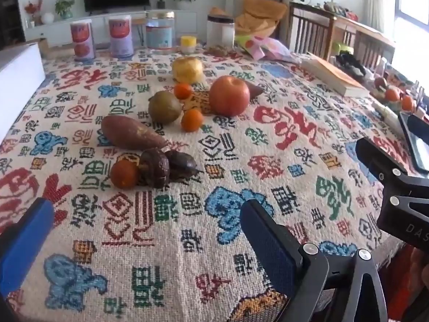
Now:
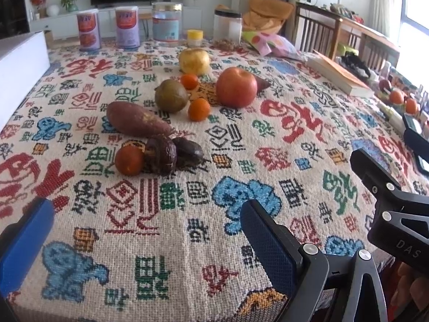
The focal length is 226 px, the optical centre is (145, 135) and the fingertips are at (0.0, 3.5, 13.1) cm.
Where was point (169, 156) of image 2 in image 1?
[162, 169]
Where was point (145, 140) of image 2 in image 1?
[139, 153]
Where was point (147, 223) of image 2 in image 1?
[142, 235]
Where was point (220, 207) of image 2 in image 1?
[213, 217]
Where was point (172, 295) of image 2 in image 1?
[167, 302]
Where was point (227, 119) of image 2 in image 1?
[220, 128]
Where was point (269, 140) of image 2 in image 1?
[262, 147]
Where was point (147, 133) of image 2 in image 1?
[141, 146]
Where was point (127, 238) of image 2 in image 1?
[124, 250]
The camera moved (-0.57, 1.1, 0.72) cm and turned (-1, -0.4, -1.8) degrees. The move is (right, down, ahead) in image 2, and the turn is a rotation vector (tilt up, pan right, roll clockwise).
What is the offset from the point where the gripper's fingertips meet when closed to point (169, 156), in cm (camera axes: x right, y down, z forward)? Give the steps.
In image 1: (162, 169)
Lens distortion: small
With the camera's turn undone = (162, 169) rotated by (1, 0.4, 1.8) degrees = (163, 166)
Disparity in y = 166 − 156 = 10 px
Pixels from centre = 166 − 135 = 31 px
Depth = (focal length × move down − pixels from centre × move ahead) ÷ disparity = (226 × 1.1 − 31 × 0.72) ÷ 10 = (248.6 − 22.32) ÷ 10 = 226.28 ÷ 10 = 22.6 cm
Right of the camera = (x − centre x) × depth ÷ focal length = (169 − 145) × 22.6 ÷ 226 = 2.4 cm
Down from the camera = (y − centre y) × depth ÷ focal length = (156 − 135) × 22.6 ÷ 226 = 2.1 cm
From the fingertips = (right, down, depth) − fingertips = (2.4, 2.1, 22.6) − (0.0, 3.5, 13.1) = (2.4, -1.4, 9.5) cm
Is that point where the fingertips would close? no
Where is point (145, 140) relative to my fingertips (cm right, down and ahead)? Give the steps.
In image 1: (139, 153)
Lens distortion: small
With the camera's turn undone = (139, 153) rotated by (1, 0.4, 1.8) degrees = (140, 149)
Disparity in y = 149 − 140 = 9 px, too small to triangulate
Depth by eye ≈ 28.5 cm
Right of the camera = (x − centre x) × depth ÷ focal length = (145 − 145) × 28.5 ÷ 226 = 0.0 cm
Down from the camera = (y − centre y) × depth ÷ focal length = (140 − 135) × 28.5 ÷ 226 = 0.6 cm
From the fingertips = (right, down, depth) − fingertips = (0.0, 0.6, 28.5) − (0.0, 3.5, 13.1) = (0.0, -2.9, 15.4) cm
Is that point where the fingertips would close? no
